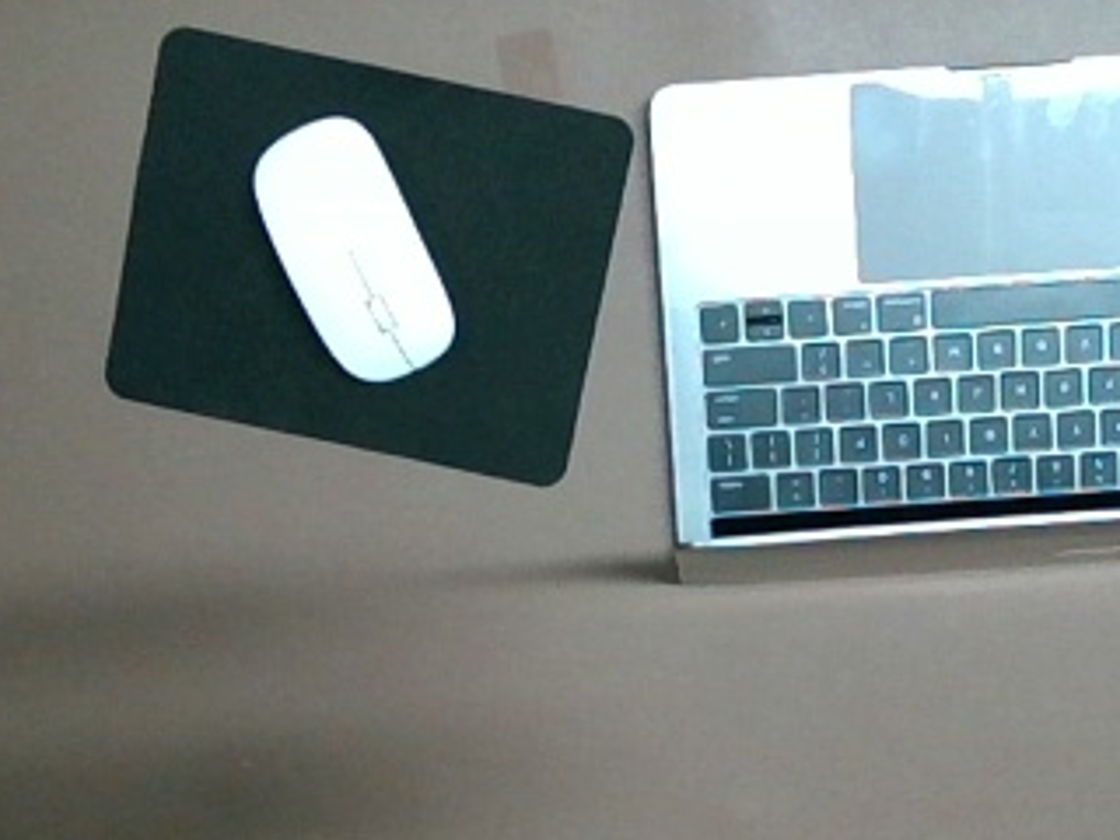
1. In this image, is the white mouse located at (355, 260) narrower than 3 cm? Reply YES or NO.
NO
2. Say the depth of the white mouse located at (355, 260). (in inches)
22.2
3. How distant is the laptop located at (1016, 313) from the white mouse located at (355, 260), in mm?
280
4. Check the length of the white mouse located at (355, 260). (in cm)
11.1
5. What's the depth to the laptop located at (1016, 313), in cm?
57.8
